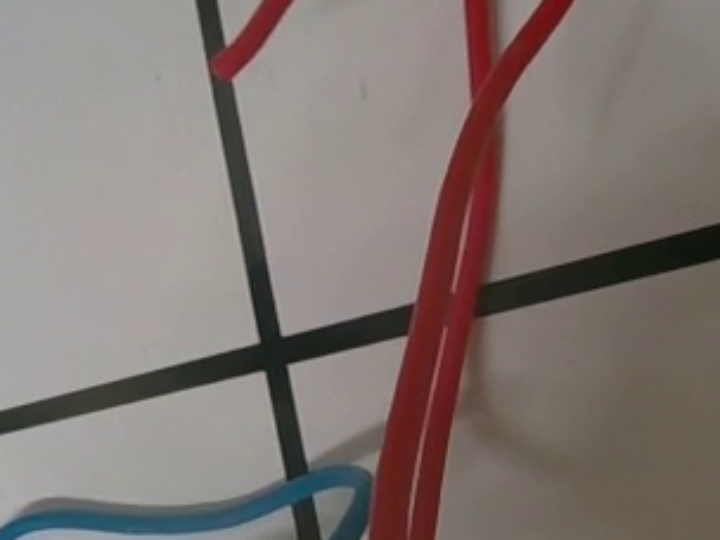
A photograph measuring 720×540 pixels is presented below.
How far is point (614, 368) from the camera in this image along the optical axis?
0.110 m

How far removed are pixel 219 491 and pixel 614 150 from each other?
0.241 ft

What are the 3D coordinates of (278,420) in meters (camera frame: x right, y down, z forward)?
(-0.011, 0.021, 0.132)

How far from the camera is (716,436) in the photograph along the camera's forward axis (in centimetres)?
10.4

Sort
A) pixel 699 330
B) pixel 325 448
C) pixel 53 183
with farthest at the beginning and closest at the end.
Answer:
pixel 53 183
pixel 325 448
pixel 699 330

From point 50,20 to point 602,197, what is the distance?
97mm

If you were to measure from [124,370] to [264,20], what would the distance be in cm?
5.7

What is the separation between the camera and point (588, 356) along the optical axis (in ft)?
0.366

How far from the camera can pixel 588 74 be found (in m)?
0.113

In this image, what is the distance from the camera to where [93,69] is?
151 mm

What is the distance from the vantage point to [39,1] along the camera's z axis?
158 millimetres

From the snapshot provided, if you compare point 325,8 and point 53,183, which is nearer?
point 325,8

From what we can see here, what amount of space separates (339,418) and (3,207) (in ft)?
0.240

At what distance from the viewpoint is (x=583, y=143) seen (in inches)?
4.45

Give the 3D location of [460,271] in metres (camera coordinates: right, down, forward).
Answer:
(0.013, 0.000, 0.119)

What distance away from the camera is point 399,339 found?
0.124 m

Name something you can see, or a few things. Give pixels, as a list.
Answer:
- red cable (436,313)

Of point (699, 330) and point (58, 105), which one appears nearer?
point (699, 330)
